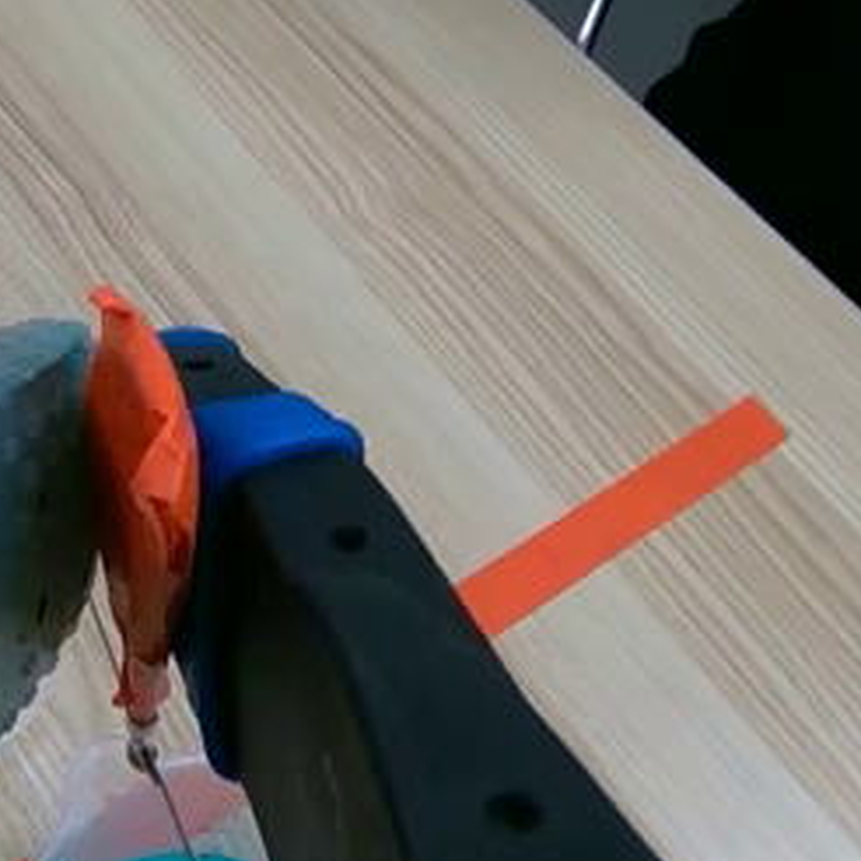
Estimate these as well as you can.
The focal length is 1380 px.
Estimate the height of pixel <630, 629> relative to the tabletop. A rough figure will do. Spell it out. zero centimetres
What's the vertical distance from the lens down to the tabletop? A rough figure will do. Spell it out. thirty-nine centimetres
